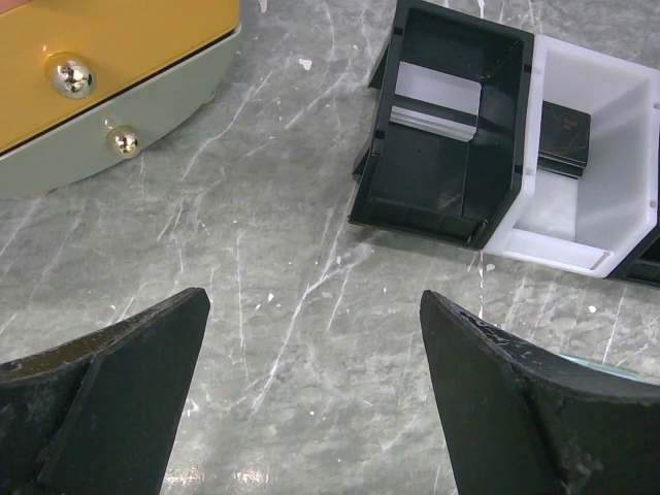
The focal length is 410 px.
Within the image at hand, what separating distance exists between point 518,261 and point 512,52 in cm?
18.7

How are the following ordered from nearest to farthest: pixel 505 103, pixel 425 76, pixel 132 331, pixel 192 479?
1. pixel 132 331
2. pixel 192 479
3. pixel 505 103
4. pixel 425 76

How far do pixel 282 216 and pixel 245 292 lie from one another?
0.240 feet

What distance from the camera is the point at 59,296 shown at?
0.319 m

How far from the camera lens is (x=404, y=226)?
1.112 feet

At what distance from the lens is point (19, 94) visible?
0.209 metres

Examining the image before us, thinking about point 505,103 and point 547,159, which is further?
point 547,159

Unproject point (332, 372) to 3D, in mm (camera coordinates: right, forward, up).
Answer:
(3, 343, -104)

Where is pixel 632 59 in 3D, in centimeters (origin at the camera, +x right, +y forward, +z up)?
(33.8, 44.5, 21.2)

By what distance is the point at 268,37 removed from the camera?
381mm

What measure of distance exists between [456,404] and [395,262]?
0.829 ft

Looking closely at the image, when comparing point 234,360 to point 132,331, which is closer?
point 132,331

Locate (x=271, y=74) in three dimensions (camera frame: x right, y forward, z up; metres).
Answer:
(-0.053, 0.376, 0.164)

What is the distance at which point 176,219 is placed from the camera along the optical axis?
1.123 ft

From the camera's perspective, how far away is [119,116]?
0.270 meters

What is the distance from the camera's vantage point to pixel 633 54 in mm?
446

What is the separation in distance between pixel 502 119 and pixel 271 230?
21.9 centimetres

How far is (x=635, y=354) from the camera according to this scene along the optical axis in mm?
389

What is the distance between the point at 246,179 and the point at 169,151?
0.233 feet

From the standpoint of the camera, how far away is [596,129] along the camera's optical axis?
15.61 inches

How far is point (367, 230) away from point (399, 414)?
0.162 m

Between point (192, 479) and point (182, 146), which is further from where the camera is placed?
point (182, 146)

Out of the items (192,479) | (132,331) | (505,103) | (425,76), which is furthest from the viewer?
(425,76)
